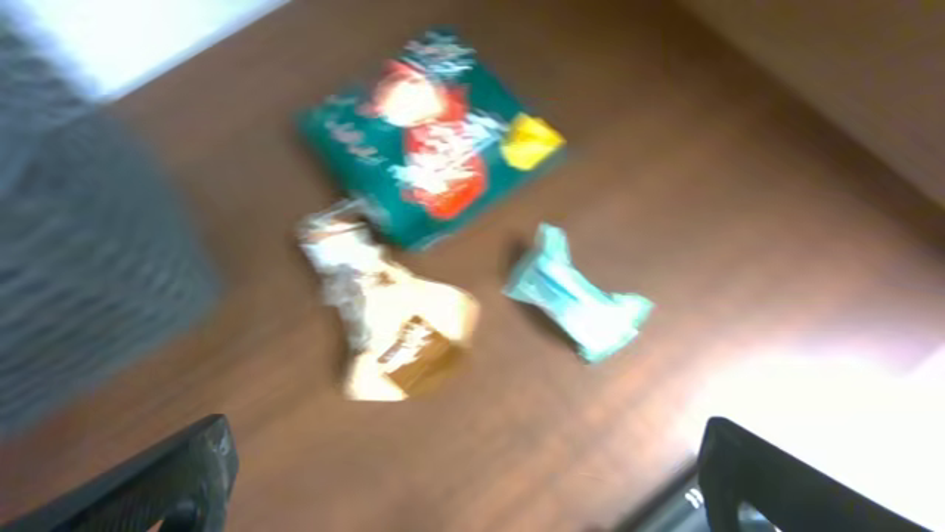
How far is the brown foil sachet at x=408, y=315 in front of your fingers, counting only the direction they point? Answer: 12.7 in
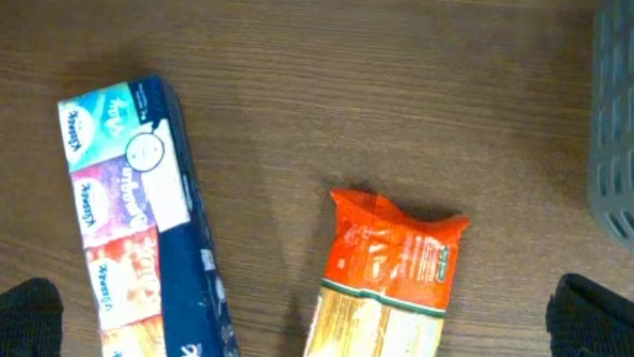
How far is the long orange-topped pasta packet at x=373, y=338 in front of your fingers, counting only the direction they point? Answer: 5.6 in
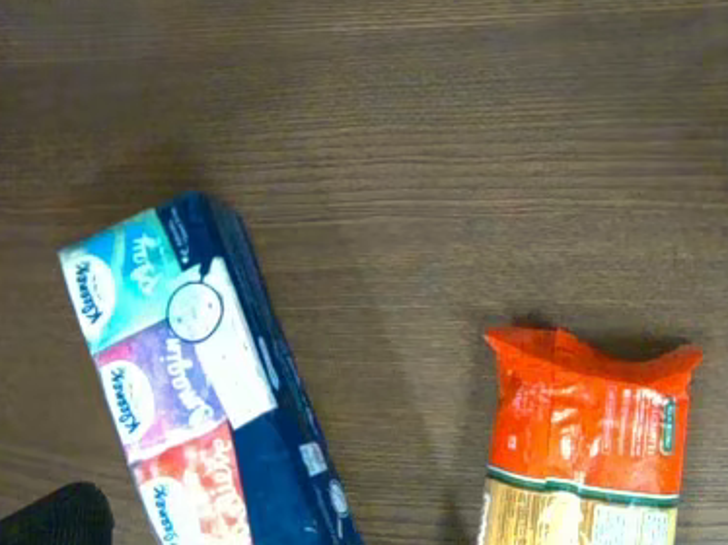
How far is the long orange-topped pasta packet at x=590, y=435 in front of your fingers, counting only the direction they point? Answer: 5.6 in
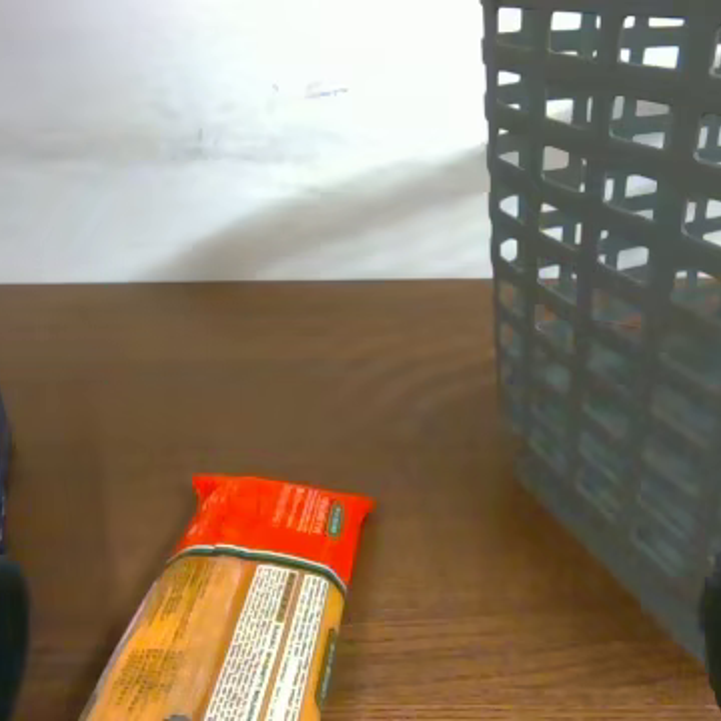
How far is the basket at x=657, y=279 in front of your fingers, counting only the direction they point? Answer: 5.3 in
